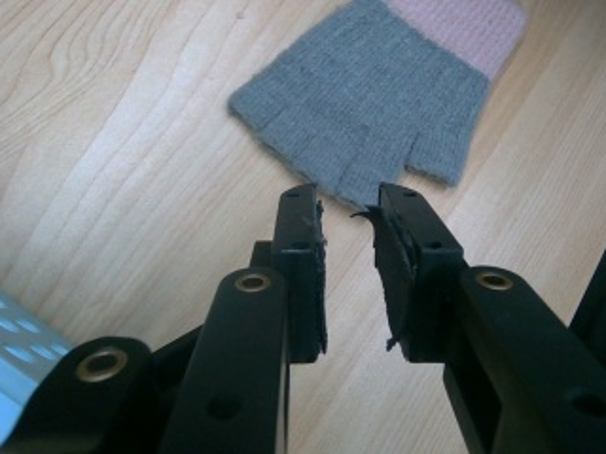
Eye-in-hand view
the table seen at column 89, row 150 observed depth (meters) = 0.190
